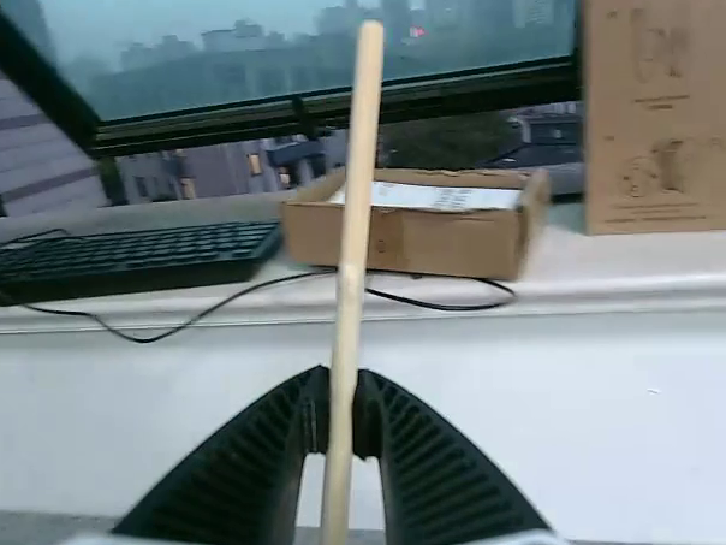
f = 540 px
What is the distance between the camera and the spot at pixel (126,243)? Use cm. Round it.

Somewhere near 50 cm.

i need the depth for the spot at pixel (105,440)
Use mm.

547 mm, roughly.

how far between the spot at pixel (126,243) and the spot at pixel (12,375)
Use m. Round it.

About 0.18 m, straight-line.

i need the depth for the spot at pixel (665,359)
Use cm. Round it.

About 39 cm.

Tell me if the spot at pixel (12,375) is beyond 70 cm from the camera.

no

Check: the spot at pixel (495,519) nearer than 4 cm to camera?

no

